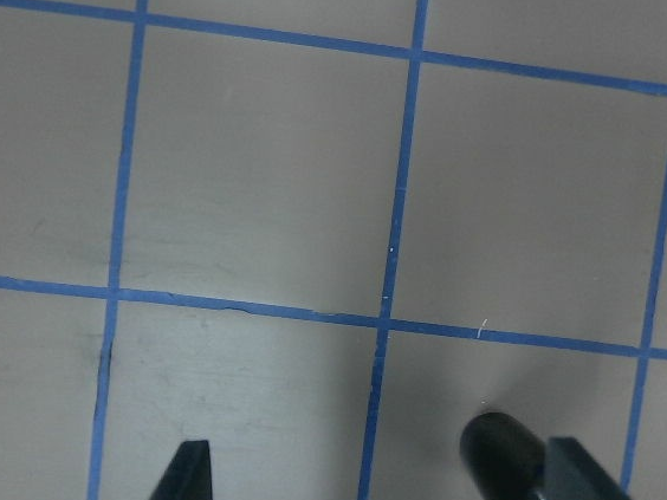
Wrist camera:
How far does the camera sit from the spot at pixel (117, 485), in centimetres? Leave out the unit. 48.8
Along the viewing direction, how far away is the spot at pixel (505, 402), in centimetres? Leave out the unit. 49.6
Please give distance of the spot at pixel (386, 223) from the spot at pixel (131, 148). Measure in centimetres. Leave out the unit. 23.1
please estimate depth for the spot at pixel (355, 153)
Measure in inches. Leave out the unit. 19.0
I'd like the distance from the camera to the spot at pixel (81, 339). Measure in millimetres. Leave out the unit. 481
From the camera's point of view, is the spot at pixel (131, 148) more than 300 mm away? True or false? True.
